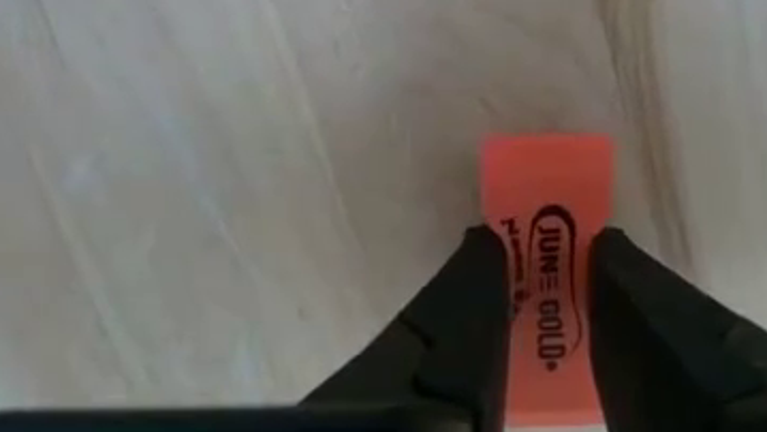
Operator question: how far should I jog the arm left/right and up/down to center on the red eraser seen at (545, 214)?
0.0 centimetres right, then 0.9 centimetres up
